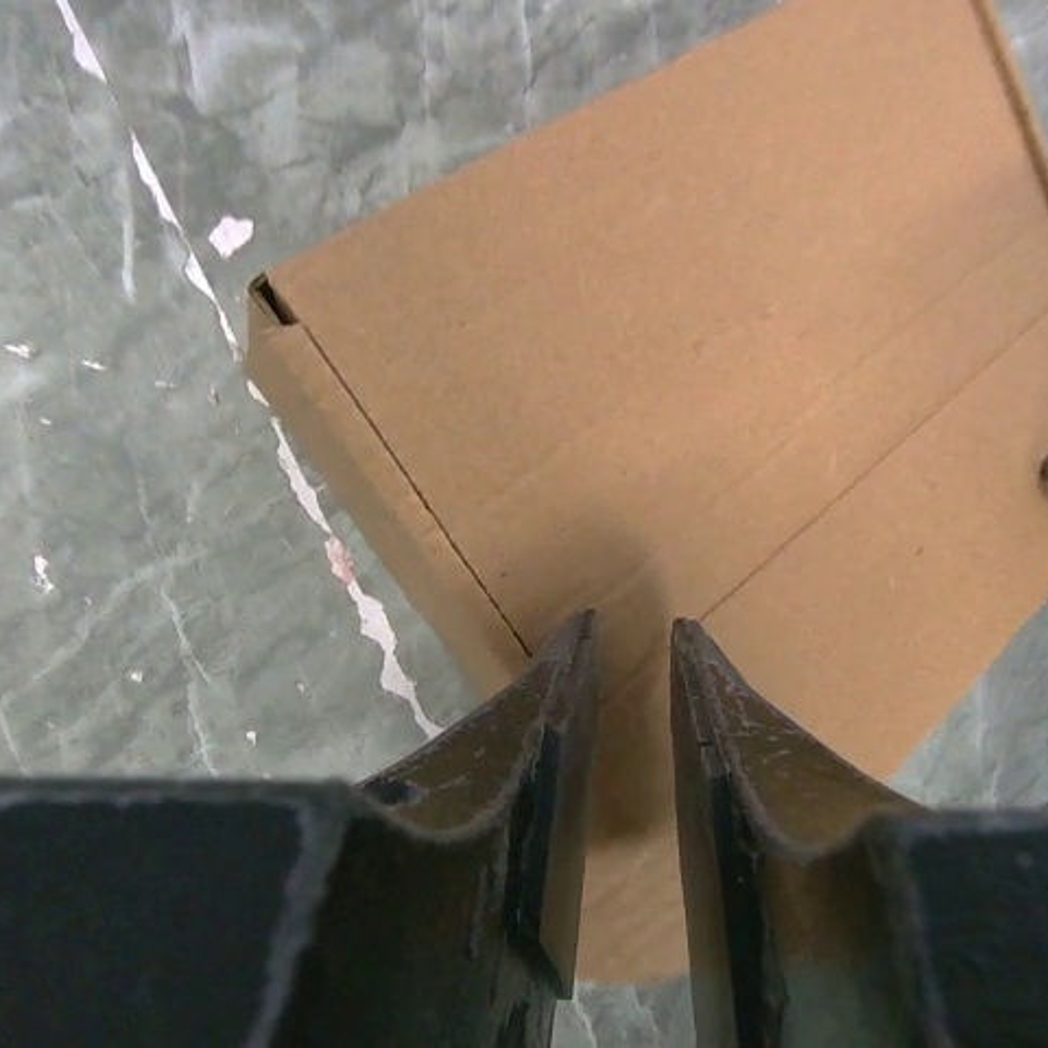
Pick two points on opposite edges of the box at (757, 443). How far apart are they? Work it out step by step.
Actual span ≈ 13.9 cm
Opposite edges: (576, 113), (920, 739)
Apparent span = sqrt((920 - 576)^2 + (739 - 113)^2) = 714 px
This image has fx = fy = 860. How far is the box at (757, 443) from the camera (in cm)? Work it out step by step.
Depth = focal length * actual span / apparent span = 860 * 13.9 / 714 = 16.7 cm
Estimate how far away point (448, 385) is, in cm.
14.0
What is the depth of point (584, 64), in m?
0.20
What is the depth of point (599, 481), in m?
0.15
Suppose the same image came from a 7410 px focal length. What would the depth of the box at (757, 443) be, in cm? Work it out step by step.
Depth = focal length * actual span / apparent span = 7410 * 13.9 / 714 = 144.3 cm
